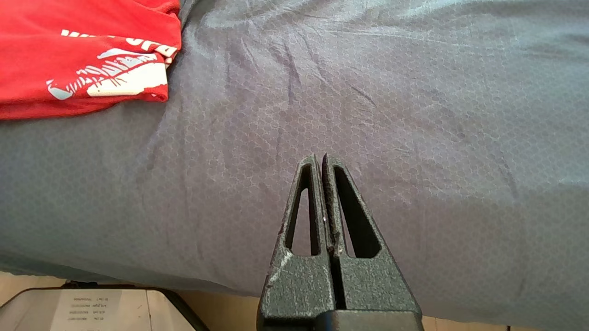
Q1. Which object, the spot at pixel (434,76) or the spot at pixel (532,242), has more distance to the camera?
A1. spot at pixel (434,76)

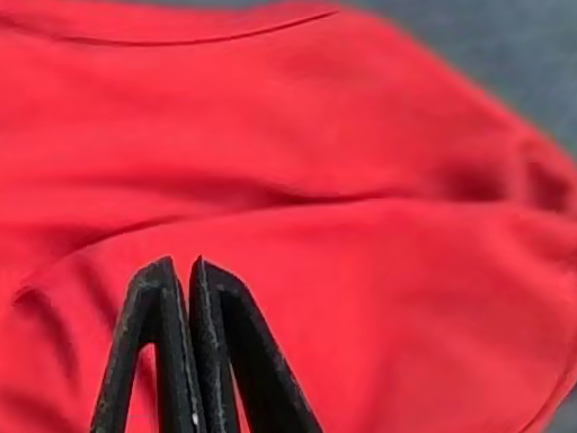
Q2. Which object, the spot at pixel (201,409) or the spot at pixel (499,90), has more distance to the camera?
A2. spot at pixel (499,90)

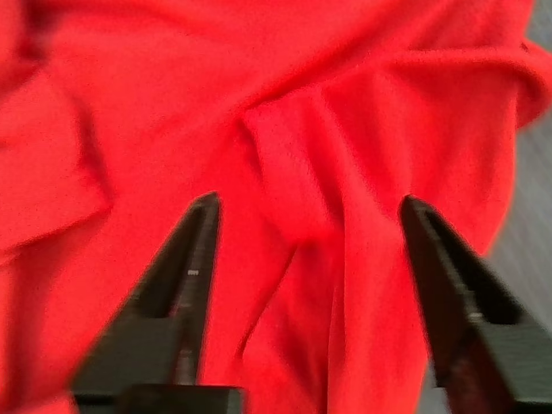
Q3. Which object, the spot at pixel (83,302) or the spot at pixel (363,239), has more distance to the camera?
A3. spot at pixel (83,302)

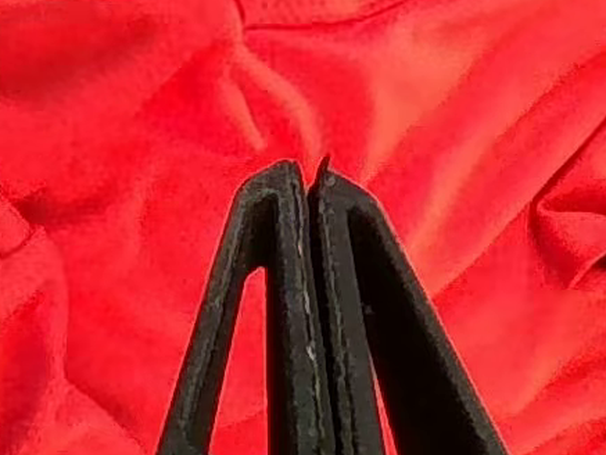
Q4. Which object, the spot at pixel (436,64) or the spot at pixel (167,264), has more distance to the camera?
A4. spot at pixel (436,64)

